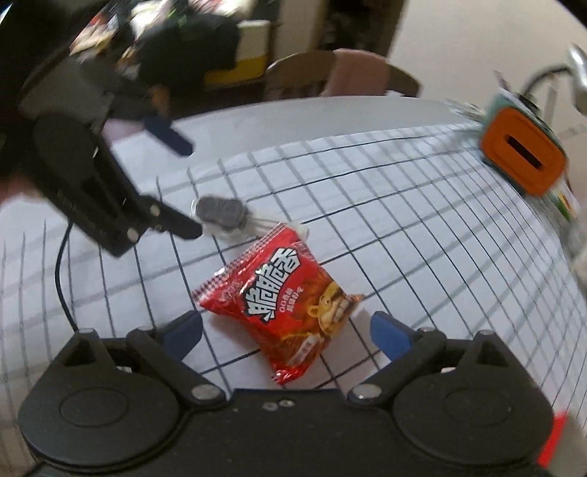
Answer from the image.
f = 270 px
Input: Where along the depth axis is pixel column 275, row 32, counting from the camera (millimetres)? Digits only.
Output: 1439
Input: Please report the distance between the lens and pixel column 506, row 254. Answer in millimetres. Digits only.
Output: 305
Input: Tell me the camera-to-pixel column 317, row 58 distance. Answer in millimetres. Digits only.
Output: 530
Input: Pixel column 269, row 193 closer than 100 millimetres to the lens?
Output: no
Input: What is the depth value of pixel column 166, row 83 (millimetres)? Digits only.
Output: 1274
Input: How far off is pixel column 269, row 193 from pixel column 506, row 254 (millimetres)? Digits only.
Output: 348
